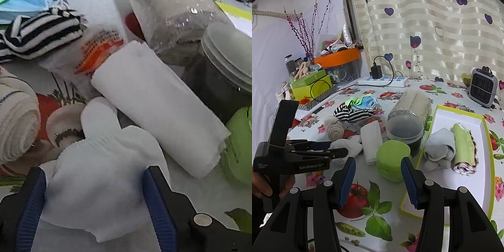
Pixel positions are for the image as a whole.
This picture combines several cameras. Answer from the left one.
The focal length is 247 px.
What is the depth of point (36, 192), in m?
0.098
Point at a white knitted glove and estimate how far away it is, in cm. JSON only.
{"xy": [98, 178], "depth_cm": 10.8}
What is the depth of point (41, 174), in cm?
10.8
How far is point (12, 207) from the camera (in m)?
0.084
